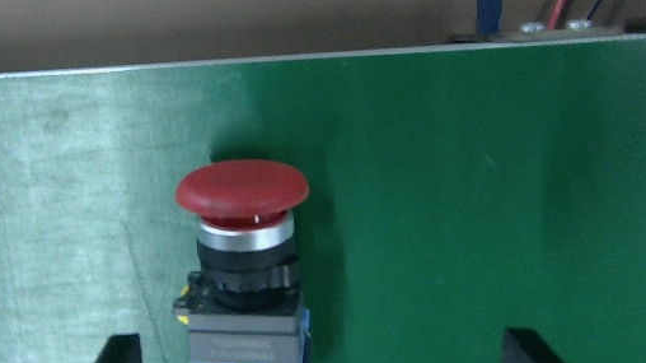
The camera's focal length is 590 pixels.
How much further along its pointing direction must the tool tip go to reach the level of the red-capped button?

In the pointing direction, the distance still to close between the jaws and the red-capped button is 18 mm.

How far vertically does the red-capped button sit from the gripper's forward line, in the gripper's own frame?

The end-effector-frame vertical offset from the gripper line to the red-capped button comes out to 37 mm up.

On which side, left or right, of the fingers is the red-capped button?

To bring the tool in line with the red-capped button, nudge it left.

